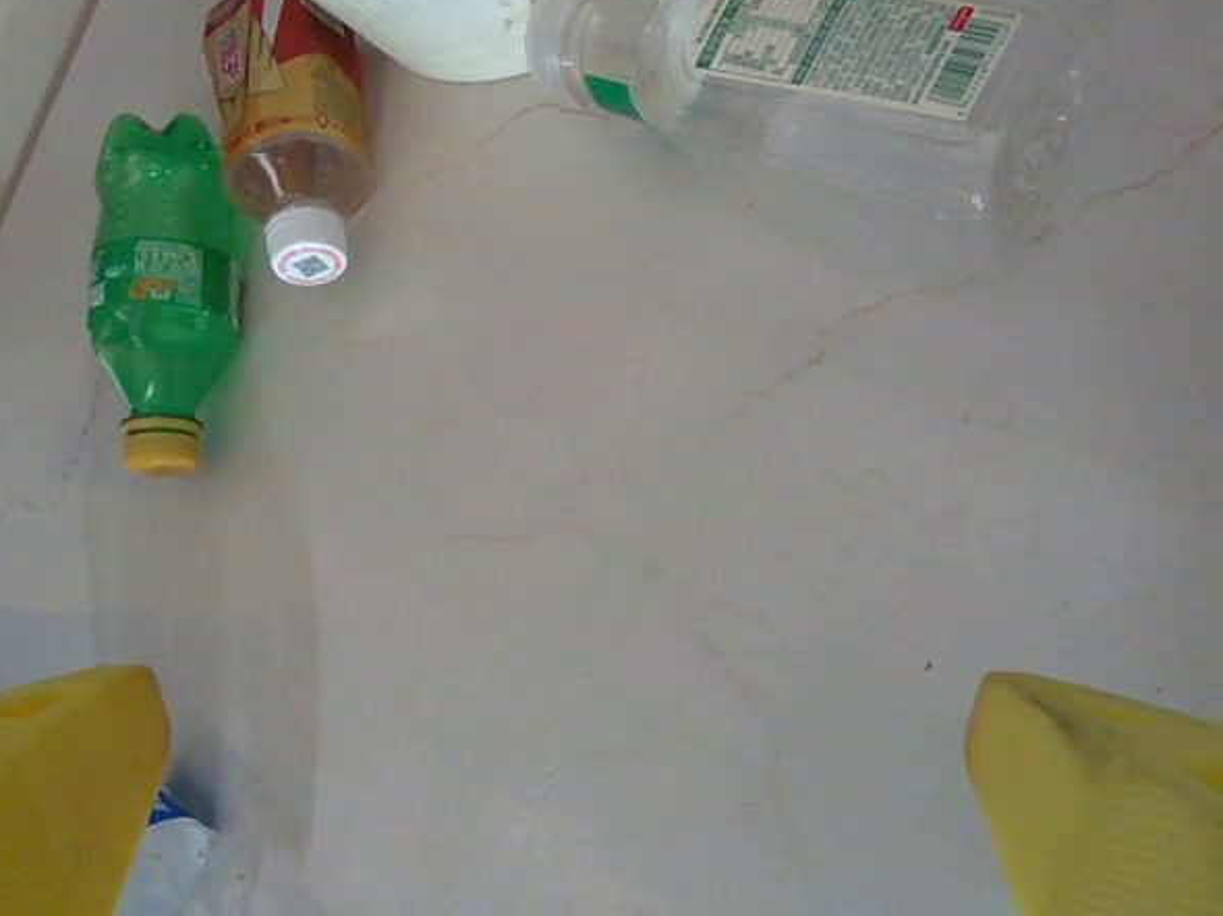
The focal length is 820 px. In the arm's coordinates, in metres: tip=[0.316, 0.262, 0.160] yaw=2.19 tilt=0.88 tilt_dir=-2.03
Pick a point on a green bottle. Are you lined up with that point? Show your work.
Green bottle: pixel (162, 316)
Going straight down, the gripper lands at: (840, 679)
Offset right in the picture ≈ -0.252 m
Offset up in the picture ≈ 0.141 m
Picture right, in the arm's axes = (cos(yaw), sin(yaw)) = (cos(2.19), sin(2.19)) = (-0.580, 0.814)
Picture up, in the arm's axes = (-sin(yaw), cos(yaw)) = (-0.814, -0.580)
Move = offset right * picture right + offset up * picture up = -0.252 * (-0.580, 0.814) + 0.141 * (-0.814, -0.580) = (0.031, -0.287) m
Goal = tip + move = (0.316, 0.262) + (0.031, -0.287) = (0.347, -0.025) m
Distance to move = sqrt(0.031^2 + (-0.287)^2) = 0.289 m
Lined up (within 0.02 m)? 0.289 >= 0.02, so no
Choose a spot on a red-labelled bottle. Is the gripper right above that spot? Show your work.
Red-labelled bottle: pixel (289, 106)
Going straight down, the gripper lands at: (840, 679)
Offset right in the picture ≈ -0.179 m
Offset up in the picture ≈ 0.211 m
Picture right, in the arm's axes = (cos(yaw), sin(yaw)) = (cos(2.19), sin(2.19)) = (-0.580, 0.814)
Picture up, in the arm's axes = (-sin(yaw), cos(yaw)) = (-0.814, -0.580)
Move = offset right * picture right + offset up * picture up = -0.179 * (-0.580, 0.814) + 0.211 * (-0.814, -0.580) = (-0.068, -0.268) m
Goal = tip + move = (0.316, 0.262) + (-0.068, -0.268) = (0.248, -0.006) m
Distance to move = sqrt((-0.068)^2 + (-0.268)^2) = 0.276 m
Lined up (within 0.02 m)? 0.276 >= 0.02, so no
